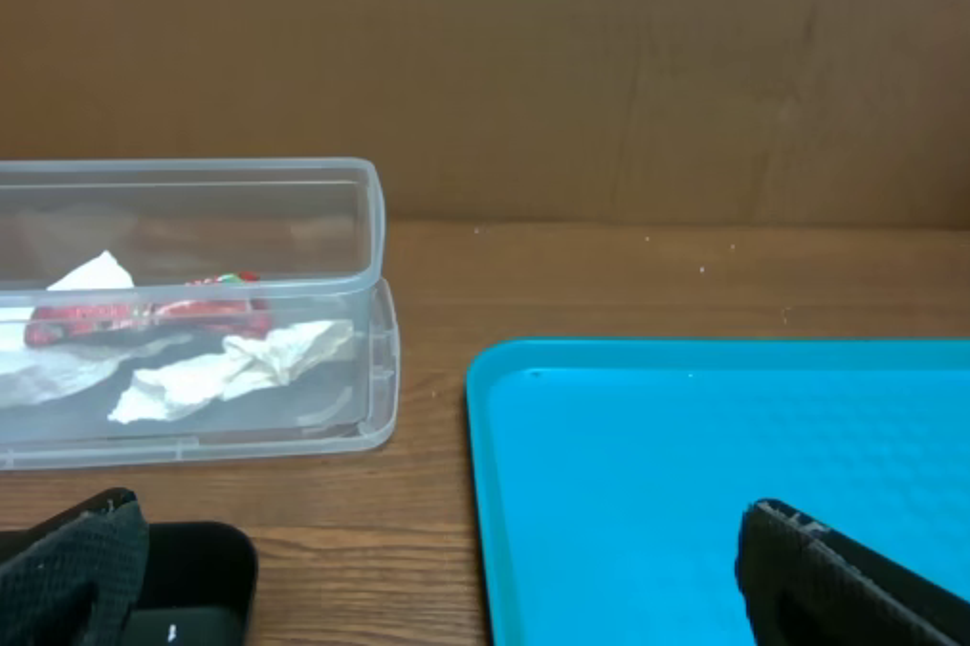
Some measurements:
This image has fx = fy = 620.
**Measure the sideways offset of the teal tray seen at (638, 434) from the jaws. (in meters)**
right by 0.108

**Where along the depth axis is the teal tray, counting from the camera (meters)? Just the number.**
0.352

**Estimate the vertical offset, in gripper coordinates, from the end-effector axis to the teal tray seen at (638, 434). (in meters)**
down by 0.150

